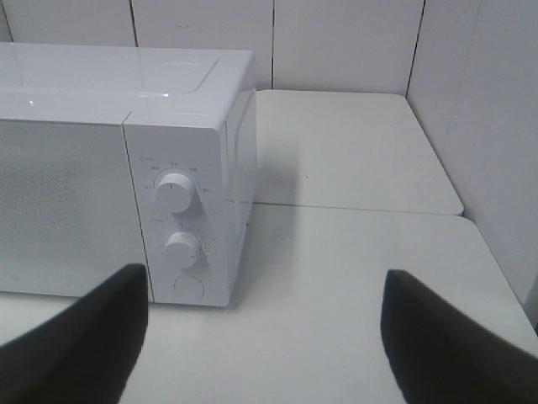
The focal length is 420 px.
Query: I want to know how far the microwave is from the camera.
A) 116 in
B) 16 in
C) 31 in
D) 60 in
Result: B) 16 in
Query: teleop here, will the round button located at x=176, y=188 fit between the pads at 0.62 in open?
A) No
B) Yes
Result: A) No
